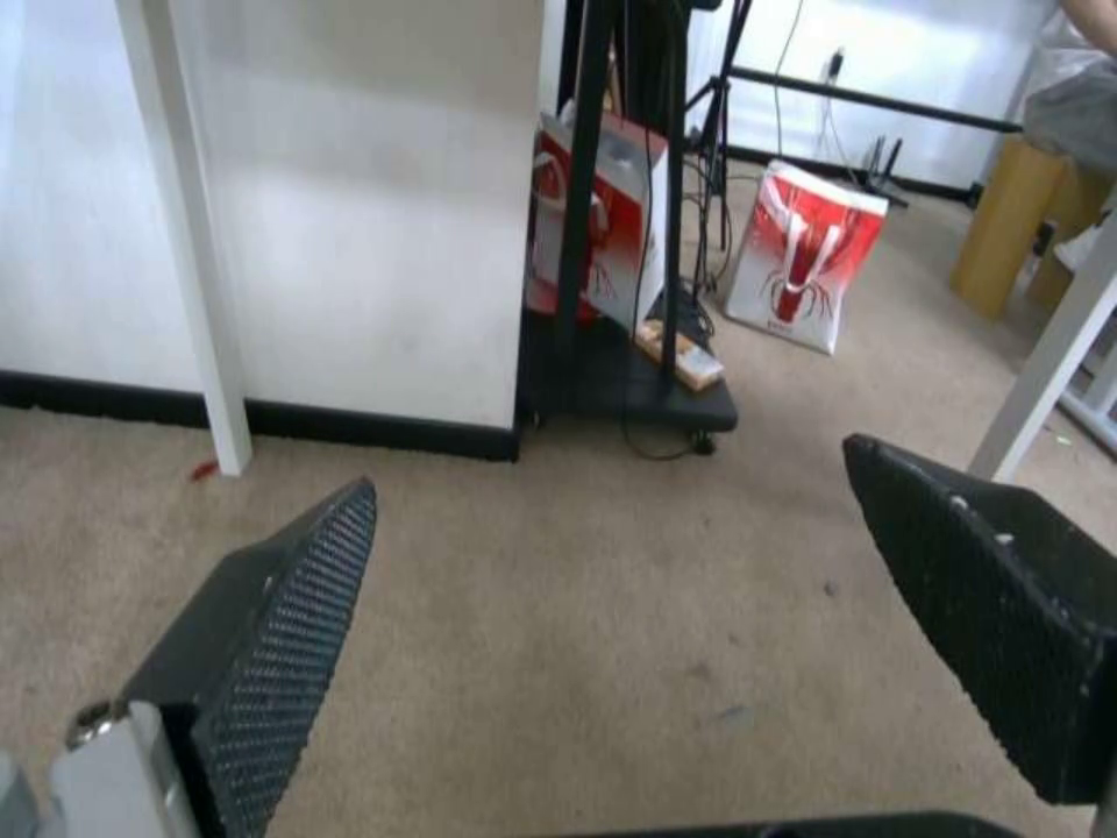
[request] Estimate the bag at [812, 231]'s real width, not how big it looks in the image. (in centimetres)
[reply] 26.5 cm
